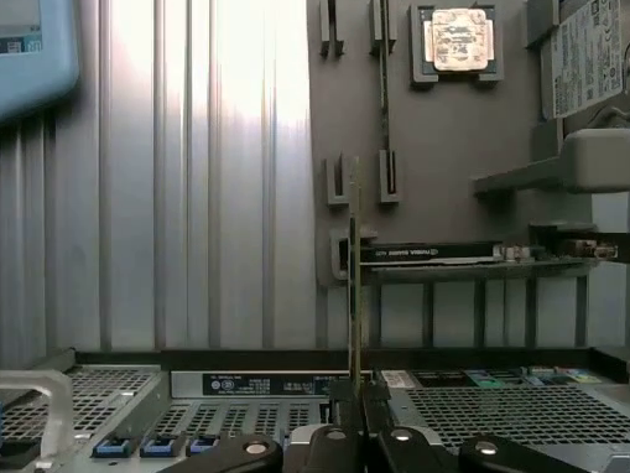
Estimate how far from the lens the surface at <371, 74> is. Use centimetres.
Roughly 35 cm.

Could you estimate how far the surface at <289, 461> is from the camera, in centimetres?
Somewhere near 10 cm.

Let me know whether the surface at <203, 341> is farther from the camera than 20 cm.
yes

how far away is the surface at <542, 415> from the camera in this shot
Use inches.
It's 10 in away.

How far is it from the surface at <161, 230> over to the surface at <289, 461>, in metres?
It comes to 0.28 m.

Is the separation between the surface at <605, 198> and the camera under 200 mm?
no

